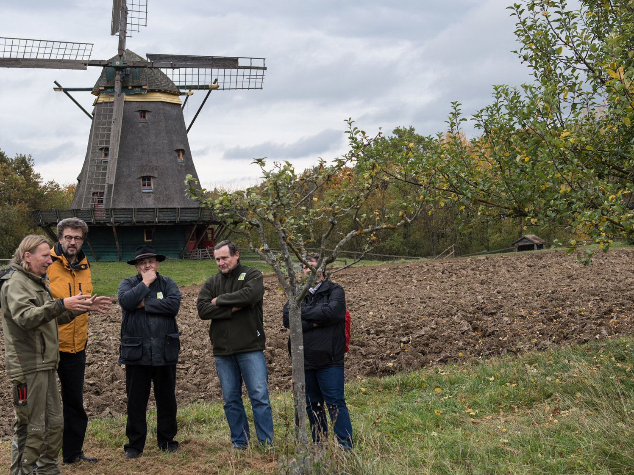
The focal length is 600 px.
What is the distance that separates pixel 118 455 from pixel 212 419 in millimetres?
1372

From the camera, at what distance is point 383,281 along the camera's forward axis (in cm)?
1881

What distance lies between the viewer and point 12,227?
38.1m

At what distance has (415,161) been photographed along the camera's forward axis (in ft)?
22.7

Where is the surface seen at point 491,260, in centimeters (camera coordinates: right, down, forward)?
(639, 86, 2165)

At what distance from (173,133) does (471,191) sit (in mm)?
25024

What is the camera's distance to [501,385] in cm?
733

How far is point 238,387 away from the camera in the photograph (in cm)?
560

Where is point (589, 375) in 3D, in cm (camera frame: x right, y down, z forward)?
(314, 159, 680)

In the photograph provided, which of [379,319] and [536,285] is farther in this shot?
[536,285]

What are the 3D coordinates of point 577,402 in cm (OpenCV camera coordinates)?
(272, 172, 617)

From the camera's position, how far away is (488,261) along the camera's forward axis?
21.5m

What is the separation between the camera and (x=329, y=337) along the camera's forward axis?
5.22 m

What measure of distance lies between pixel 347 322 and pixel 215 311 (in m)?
1.24

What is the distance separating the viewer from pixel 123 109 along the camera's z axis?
28529mm

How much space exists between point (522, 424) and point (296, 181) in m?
3.38

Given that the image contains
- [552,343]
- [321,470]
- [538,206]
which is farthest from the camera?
[552,343]

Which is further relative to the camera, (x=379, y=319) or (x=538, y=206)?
(x=379, y=319)

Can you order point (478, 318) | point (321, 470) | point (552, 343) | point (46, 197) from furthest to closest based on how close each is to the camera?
point (46, 197)
point (478, 318)
point (552, 343)
point (321, 470)

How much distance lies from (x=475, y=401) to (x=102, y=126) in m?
25.7

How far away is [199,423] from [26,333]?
2.79 metres

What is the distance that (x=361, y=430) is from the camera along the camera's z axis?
521 cm

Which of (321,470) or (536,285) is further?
(536,285)
